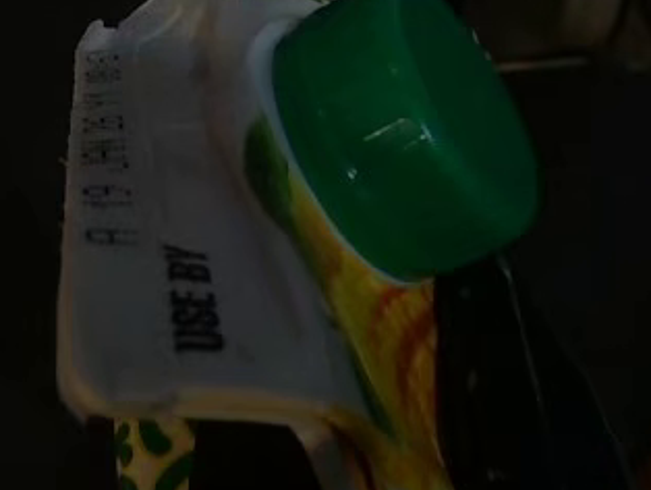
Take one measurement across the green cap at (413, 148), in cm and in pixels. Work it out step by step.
True span ≈ 2.5 cm
Edge pixels: (331, 3), (478, 261)
Span in the image = sqrt((478 - 331)^2 + (261 - 3)^2) = 297 px
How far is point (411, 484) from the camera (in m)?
0.06
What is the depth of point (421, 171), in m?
0.07
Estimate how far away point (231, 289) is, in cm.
6.3
